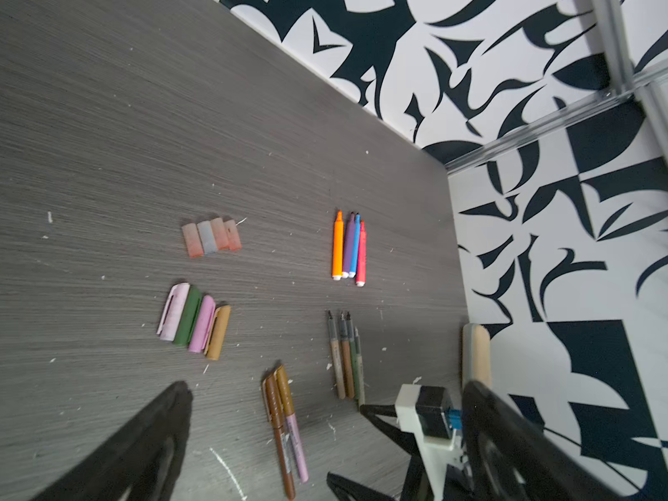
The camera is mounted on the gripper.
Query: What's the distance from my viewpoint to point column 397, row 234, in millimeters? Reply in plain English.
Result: Along the camera's viewing axis, point column 397, row 234 is 642 millimeters out.
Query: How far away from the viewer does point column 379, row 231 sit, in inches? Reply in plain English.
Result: In this image, the depth of point column 379, row 231 is roughly 23.5 inches.
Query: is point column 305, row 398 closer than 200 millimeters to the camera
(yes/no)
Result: no
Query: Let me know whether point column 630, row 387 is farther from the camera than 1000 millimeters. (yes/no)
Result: no
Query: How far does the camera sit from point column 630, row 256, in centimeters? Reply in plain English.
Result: From the lens, point column 630, row 256 is about 63.0 centimeters away.
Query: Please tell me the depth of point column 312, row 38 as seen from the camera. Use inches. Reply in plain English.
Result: Point column 312, row 38 has a depth from the camera of 20.8 inches.
